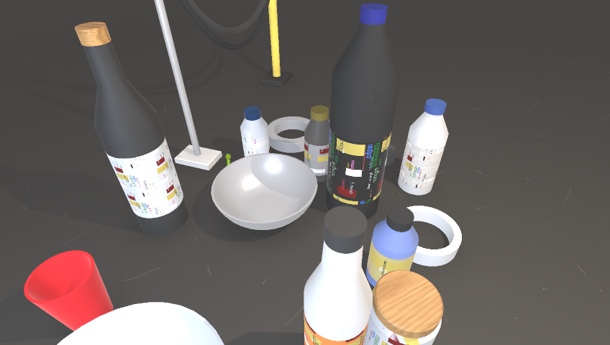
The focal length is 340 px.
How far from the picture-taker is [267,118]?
2.629 feet

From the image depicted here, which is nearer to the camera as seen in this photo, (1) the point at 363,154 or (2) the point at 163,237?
(1) the point at 363,154

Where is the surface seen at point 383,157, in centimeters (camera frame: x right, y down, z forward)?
(11.2, -2.2, 47.8)

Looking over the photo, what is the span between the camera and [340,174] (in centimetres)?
49.2

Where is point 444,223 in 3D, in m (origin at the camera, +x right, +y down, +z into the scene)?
(0.215, 0.078, 0.517)

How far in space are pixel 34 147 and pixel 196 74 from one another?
0.457 meters

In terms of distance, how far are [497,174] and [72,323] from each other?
2.289ft

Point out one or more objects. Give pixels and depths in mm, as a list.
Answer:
- bottle [362, 114]: 420 mm
- cup [64, 281]: 402 mm

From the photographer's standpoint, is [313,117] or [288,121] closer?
[313,117]

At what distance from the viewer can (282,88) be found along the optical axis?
92.9cm

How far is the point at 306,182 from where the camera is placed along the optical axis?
56.9 cm

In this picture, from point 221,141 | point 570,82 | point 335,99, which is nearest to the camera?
point 335,99

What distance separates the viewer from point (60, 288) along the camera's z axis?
0.400 m

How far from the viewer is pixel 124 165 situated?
17.17 inches

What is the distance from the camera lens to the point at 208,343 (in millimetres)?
349

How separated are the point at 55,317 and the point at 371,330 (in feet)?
1.118

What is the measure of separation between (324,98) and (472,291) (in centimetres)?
58.5

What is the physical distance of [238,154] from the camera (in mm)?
691
